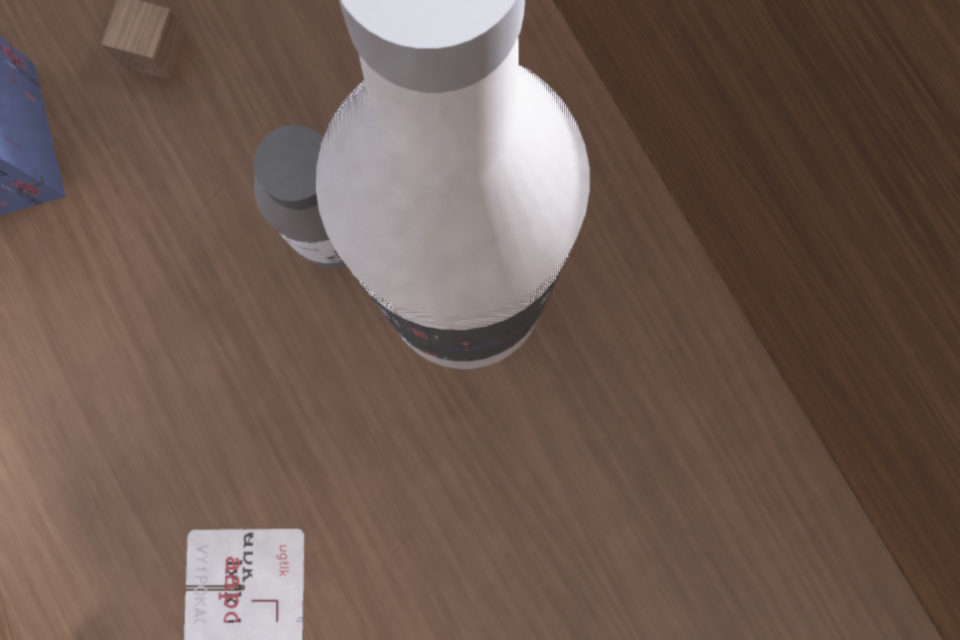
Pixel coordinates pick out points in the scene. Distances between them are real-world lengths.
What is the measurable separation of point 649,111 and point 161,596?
0.388 meters

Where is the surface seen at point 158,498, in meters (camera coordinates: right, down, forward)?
(-0.151, 0.084, 0.419)

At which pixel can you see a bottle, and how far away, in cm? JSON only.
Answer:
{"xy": [451, 177], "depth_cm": 19.3}

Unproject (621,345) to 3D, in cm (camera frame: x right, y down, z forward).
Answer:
(6.8, 1.2, 42.8)

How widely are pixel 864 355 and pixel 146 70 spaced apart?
0.388 m

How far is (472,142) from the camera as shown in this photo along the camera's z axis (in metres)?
0.176

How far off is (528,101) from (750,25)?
0.228m

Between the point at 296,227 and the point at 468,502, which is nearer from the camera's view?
the point at 296,227

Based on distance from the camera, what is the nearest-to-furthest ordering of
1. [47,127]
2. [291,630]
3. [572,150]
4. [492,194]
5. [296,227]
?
[492,194] → [572,150] → [296,227] → [291,630] → [47,127]

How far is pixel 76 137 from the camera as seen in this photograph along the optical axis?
44.3 centimetres

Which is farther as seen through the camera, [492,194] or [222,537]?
[222,537]

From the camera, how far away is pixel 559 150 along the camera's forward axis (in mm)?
224

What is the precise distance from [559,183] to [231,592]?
28.1 centimetres

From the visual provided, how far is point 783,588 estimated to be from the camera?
41.3 centimetres

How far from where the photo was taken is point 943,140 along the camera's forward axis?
31.1cm

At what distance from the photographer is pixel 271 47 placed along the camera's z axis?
44.9cm

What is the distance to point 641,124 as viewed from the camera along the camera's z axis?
1.909 ft

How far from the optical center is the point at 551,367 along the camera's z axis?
42.7 centimetres
